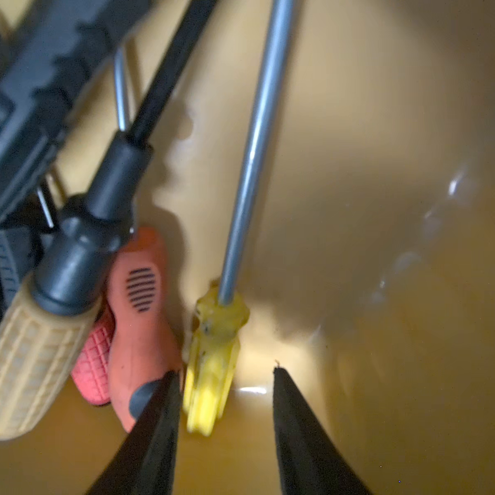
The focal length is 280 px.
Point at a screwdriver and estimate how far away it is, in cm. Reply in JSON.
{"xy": [221, 310], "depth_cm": 10.4}
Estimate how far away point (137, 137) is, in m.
0.070
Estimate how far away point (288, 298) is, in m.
0.114
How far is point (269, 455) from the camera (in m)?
0.124
